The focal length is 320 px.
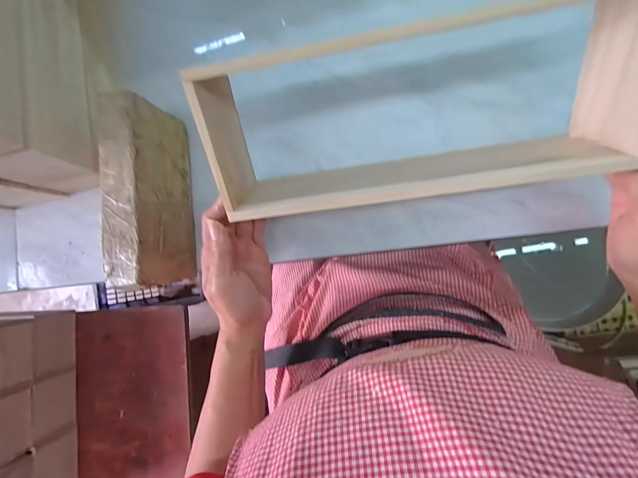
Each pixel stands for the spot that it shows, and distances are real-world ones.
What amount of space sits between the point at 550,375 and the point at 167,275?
0.361m

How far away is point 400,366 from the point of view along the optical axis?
222 millimetres

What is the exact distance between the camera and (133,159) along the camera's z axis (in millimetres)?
338

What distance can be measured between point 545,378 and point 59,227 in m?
0.618

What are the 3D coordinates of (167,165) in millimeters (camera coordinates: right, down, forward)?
(-182, -88, 387)

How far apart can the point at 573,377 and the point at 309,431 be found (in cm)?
17.0

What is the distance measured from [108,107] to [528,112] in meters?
0.450

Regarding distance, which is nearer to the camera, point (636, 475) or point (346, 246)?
point (636, 475)

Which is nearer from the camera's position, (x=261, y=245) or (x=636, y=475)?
(x=636, y=475)

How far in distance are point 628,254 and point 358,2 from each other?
16.01 inches

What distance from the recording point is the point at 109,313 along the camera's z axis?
0.762m

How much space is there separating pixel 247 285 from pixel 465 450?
0.762 ft

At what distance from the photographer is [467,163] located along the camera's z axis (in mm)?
359

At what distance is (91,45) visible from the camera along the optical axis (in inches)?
16.85

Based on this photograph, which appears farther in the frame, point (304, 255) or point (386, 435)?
point (304, 255)

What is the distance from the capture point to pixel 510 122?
1.179 ft

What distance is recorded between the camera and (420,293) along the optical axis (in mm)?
379

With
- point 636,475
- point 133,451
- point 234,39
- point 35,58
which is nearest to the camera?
point 636,475

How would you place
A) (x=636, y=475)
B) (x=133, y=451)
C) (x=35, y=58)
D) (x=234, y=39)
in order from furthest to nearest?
(x=133, y=451)
(x=234, y=39)
(x=35, y=58)
(x=636, y=475)

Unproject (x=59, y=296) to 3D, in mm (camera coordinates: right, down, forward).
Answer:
(-1043, 231, 1298)

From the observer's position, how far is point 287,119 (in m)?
0.401

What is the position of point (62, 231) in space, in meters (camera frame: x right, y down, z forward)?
(-0.391, -0.012, 0.491)

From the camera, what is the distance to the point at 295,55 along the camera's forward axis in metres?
0.408
